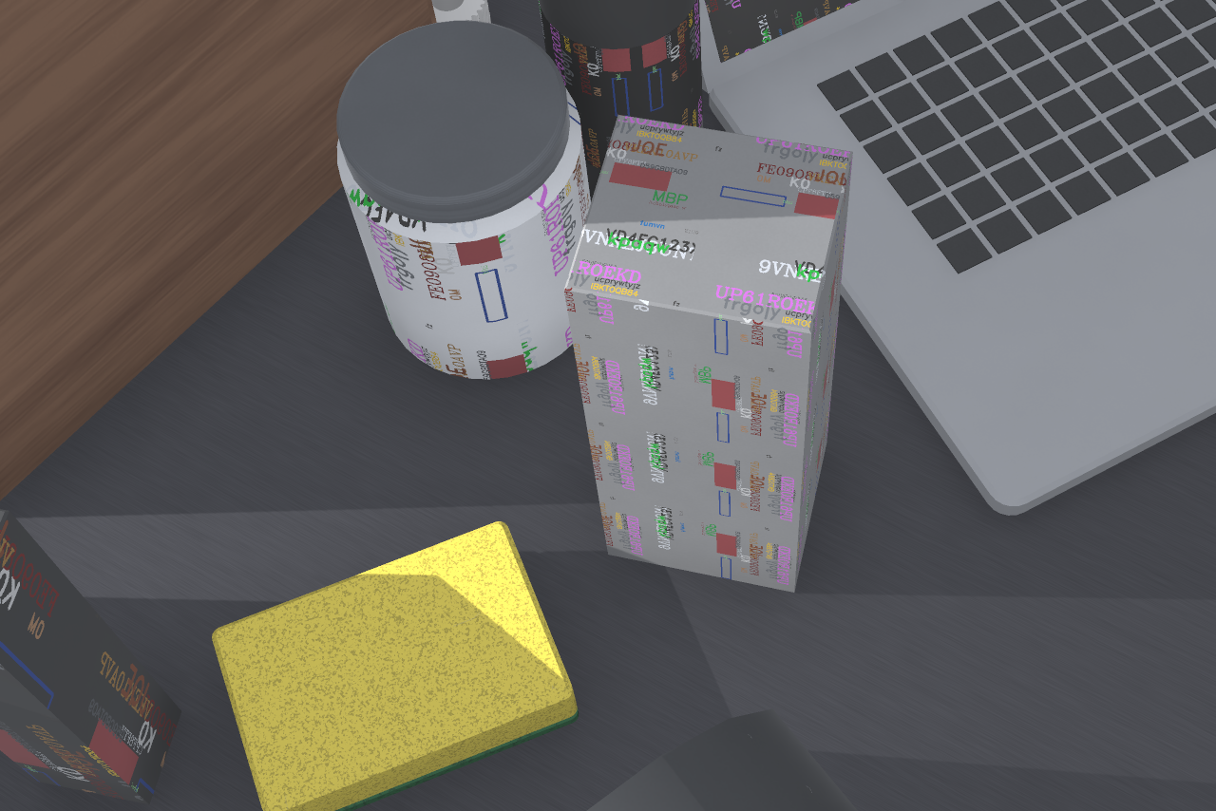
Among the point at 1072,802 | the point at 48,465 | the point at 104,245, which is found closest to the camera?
the point at 1072,802

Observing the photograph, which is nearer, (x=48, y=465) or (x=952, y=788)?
(x=952, y=788)

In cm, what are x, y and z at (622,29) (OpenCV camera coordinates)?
(0.5, -13.5, 62.6)

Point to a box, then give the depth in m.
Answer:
(709, 344), 0.506 m

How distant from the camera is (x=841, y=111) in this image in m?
0.743

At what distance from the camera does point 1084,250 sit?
701mm

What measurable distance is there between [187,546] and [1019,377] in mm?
329

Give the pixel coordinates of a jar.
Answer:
(466, 194)

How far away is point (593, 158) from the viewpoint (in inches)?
27.48

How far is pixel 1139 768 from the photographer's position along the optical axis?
611 millimetres

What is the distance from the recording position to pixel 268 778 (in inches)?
23.65

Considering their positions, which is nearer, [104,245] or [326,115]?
[104,245]

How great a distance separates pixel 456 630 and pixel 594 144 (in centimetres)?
20.1

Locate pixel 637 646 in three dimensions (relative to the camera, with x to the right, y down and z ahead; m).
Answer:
(0.011, 0.089, 0.645)

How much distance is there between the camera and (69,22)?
577 millimetres

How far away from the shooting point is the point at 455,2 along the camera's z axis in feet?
2.598

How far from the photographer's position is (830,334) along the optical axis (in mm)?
576

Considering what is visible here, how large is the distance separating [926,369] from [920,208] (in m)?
0.076

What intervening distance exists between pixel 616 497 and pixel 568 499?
0.064 metres
